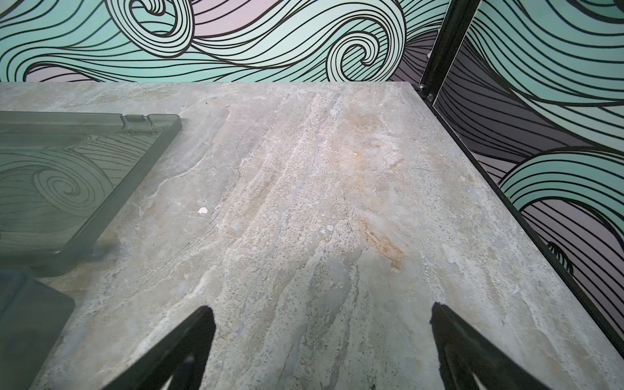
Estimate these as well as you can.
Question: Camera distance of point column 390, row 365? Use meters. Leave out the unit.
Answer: 0.145

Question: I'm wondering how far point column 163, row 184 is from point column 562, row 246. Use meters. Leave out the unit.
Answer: 0.446

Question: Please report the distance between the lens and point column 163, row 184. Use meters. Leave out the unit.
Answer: 0.227

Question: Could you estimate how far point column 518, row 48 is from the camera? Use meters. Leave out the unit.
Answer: 0.287

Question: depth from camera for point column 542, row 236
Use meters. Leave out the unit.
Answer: 0.272

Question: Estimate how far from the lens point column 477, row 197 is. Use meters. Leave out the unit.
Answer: 0.242

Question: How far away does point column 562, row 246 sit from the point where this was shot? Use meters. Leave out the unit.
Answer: 0.253

